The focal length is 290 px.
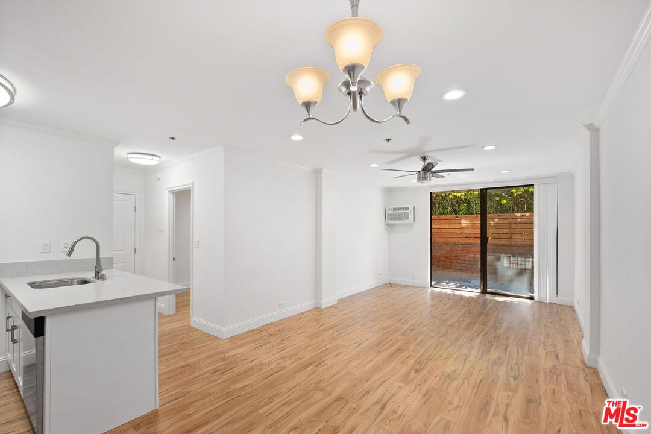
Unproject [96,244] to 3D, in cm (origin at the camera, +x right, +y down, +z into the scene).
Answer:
(-219, 26, 281)

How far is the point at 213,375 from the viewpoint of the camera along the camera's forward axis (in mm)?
2797

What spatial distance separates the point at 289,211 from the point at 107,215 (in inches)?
92.3

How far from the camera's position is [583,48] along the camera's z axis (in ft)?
5.45

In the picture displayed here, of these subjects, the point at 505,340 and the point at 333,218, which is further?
the point at 333,218

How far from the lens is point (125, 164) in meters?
4.72

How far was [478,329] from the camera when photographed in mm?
4109

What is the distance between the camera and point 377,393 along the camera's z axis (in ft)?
8.25

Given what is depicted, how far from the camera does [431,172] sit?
14.7ft

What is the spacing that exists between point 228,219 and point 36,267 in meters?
1.92

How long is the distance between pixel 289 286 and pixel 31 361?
9.73 ft

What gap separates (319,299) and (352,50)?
14.7ft

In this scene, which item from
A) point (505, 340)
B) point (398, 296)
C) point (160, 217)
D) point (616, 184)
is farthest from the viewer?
point (398, 296)

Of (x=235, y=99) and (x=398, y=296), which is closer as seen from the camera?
(x=235, y=99)

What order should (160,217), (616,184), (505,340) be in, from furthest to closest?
(160,217) > (505,340) > (616,184)

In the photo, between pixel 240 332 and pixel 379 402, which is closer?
pixel 379 402

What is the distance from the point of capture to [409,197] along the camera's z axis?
726 centimetres

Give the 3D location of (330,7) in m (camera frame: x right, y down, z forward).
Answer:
(0.02, -0.97, 1.36)

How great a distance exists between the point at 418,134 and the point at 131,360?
131 inches

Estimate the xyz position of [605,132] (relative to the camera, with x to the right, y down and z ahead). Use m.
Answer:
(2.41, -0.73, 2.53)

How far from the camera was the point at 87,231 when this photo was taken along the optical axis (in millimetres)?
3314

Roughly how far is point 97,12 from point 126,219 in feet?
14.4

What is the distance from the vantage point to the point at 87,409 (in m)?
1.97
